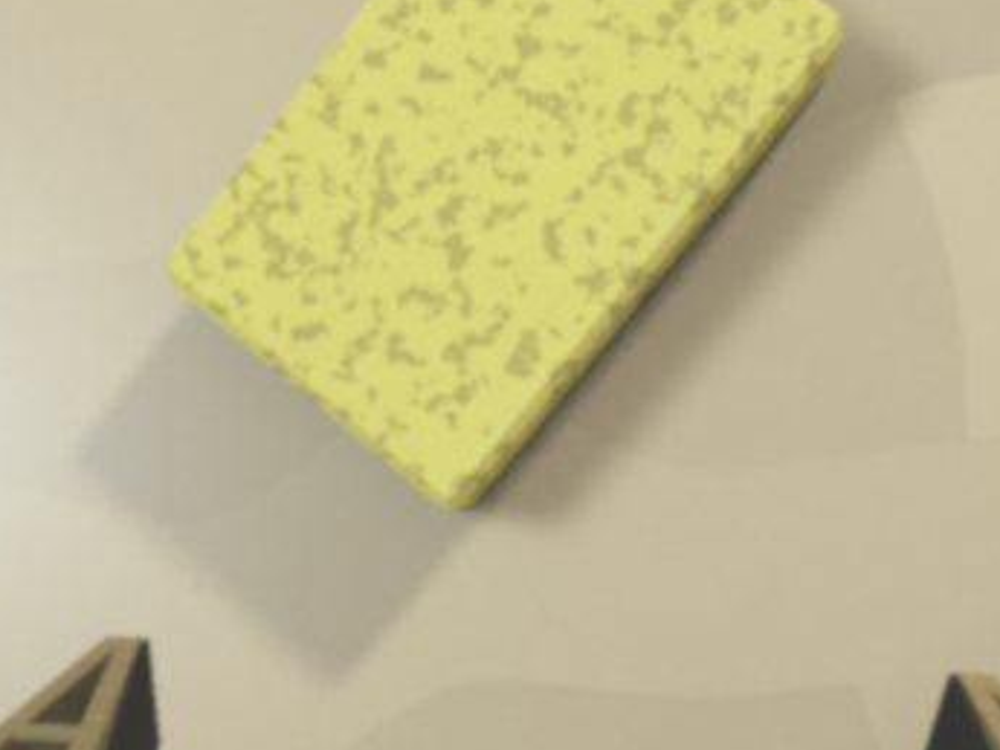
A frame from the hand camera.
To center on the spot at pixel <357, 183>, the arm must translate left.
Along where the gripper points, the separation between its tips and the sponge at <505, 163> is 14.6cm.
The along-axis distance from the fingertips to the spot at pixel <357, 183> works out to 14.7cm.
